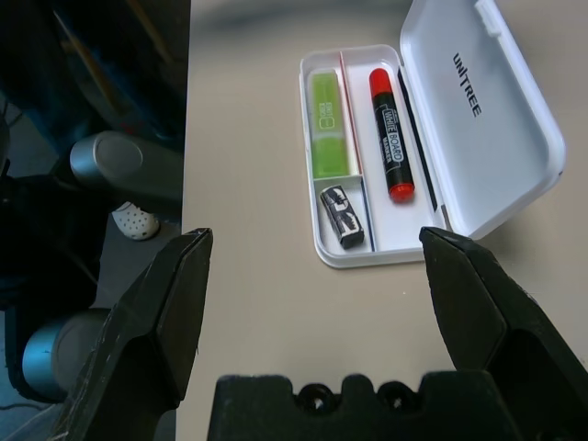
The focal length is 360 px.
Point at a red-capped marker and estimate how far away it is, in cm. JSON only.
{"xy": [397, 167], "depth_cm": 24.5}
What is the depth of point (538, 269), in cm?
22.1
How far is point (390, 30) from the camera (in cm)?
32.5
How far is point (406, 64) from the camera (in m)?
0.288
